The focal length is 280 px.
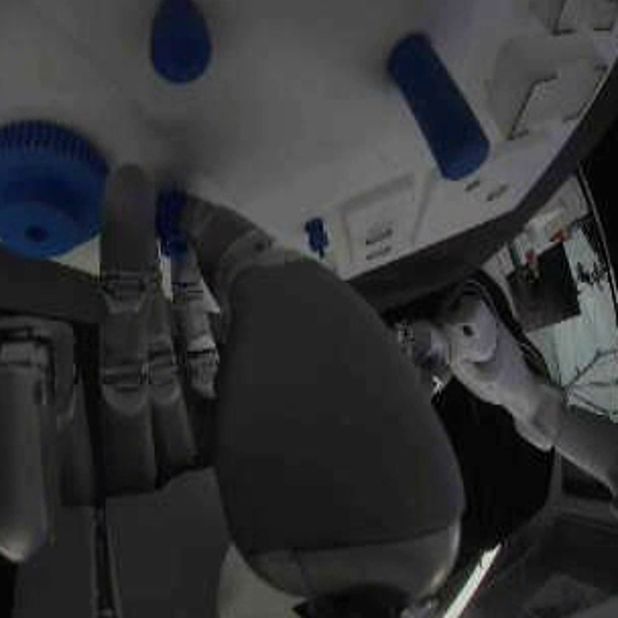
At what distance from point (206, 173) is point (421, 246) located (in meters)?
0.285

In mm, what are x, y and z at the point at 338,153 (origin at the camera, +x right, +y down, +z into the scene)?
(15, -56, 118)

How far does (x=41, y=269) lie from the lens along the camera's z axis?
11.8cm

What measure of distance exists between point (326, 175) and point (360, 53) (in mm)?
76

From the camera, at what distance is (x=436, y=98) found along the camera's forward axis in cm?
6.7

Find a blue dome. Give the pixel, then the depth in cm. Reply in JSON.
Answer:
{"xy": [179, 37], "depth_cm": 3.9}

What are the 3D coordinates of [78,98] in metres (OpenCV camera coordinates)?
(-0.069, -0.055, 0.055)

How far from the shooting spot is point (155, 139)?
0.279 ft

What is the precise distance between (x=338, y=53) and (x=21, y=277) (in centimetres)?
20.7

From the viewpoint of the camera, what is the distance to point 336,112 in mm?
93

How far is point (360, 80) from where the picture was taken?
0.081 metres

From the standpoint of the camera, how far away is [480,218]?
290 mm

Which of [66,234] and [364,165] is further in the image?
[364,165]

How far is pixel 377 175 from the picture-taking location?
163 mm

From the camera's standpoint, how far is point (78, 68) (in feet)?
0.157

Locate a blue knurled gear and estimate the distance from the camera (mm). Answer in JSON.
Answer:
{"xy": [39, 186], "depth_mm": 58}

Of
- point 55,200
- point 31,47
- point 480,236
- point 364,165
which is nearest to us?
point 31,47

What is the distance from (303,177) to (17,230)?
0.449ft

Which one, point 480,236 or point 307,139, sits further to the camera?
point 480,236
